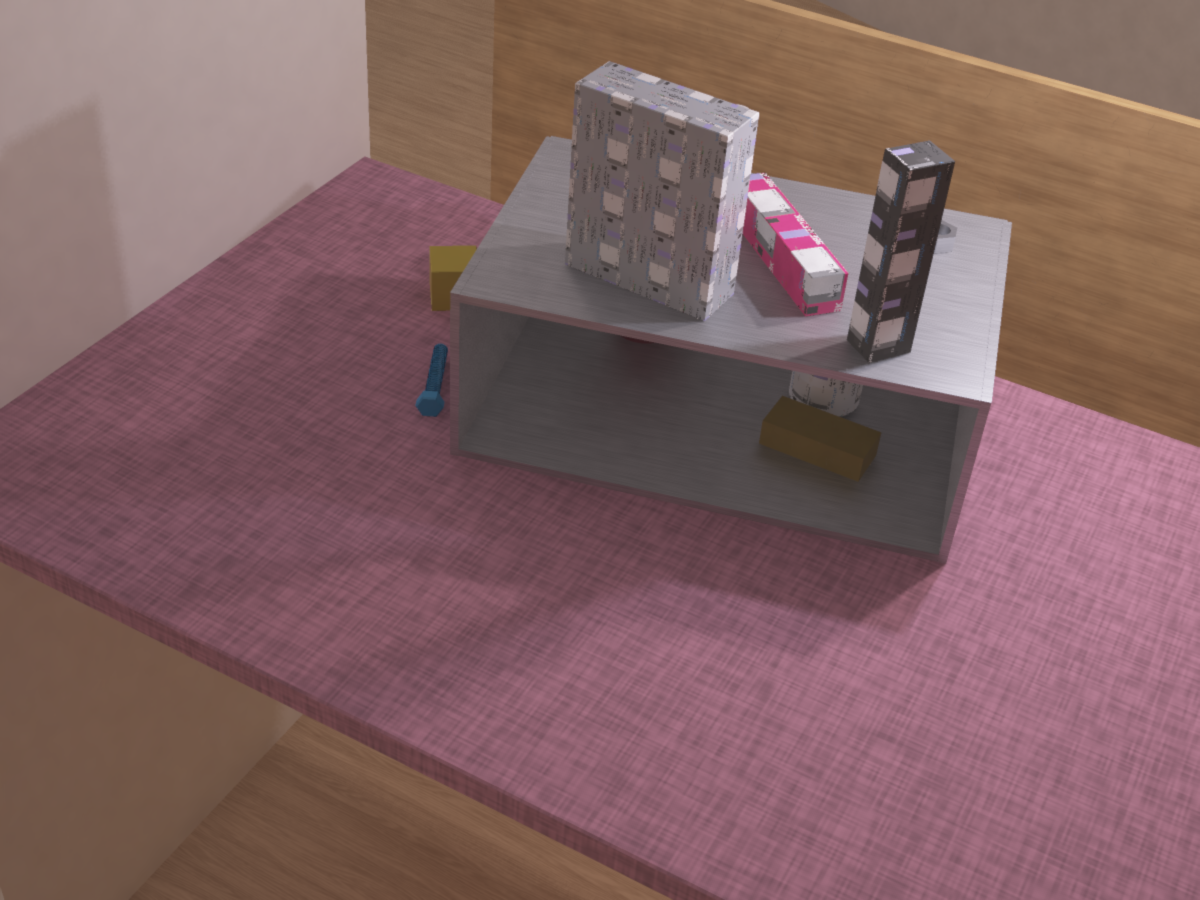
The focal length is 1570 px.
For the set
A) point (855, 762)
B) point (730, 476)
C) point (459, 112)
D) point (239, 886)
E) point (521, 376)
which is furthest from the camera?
point (459, 112)

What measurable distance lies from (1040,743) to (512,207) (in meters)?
0.708

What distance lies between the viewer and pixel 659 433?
1.585 m

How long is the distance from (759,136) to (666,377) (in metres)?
0.573

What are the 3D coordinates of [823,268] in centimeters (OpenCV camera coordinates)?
(20.3, -16.5, 142.3)

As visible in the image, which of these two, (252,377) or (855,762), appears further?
(252,377)

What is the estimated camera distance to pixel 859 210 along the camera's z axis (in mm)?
1590

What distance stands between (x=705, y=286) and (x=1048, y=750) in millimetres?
494

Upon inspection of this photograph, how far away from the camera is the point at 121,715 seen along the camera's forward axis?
6.415 feet

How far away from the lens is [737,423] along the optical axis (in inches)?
63.23

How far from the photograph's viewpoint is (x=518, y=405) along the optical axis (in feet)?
5.270

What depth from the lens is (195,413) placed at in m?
1.578

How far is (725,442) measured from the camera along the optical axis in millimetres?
1581

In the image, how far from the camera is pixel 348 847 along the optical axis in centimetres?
221.9

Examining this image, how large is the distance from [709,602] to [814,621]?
0.313ft

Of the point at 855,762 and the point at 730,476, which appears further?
the point at 730,476

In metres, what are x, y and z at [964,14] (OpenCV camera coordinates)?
(0.980, -1.170, 4.215)
